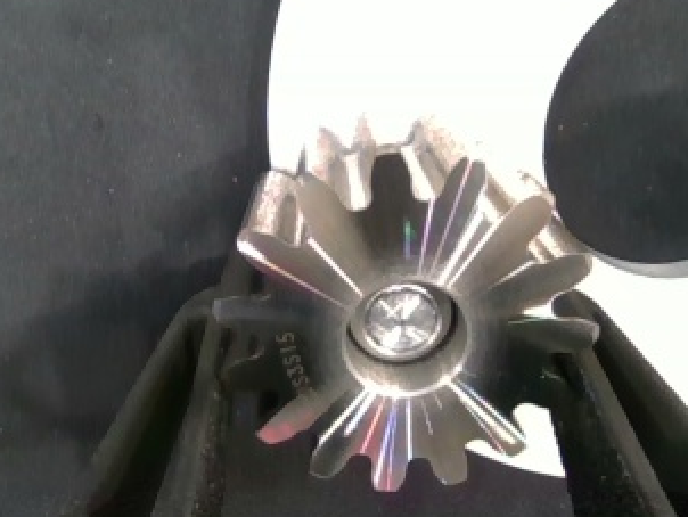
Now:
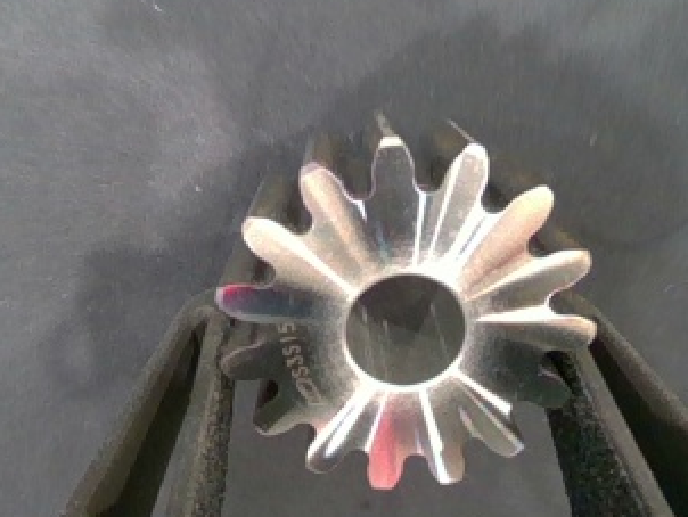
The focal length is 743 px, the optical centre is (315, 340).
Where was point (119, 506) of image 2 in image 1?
on the gripper
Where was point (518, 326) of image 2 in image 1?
moved
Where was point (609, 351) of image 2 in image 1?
on the gripper
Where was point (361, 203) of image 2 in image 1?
moved
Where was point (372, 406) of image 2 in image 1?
moved
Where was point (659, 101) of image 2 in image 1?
out of view
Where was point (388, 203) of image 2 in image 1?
moved
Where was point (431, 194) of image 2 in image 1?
moved
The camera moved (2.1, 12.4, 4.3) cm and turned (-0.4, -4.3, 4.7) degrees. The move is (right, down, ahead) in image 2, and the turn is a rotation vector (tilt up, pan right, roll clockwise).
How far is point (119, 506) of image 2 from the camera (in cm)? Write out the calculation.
In image 1: it moves with the camera, so can't triangulate
Depth by eye ≈ 8.1 cm
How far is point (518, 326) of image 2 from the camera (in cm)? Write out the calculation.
In image 1: it moved, so can't triangulate
Depth by eye ≈ 9.7 cm
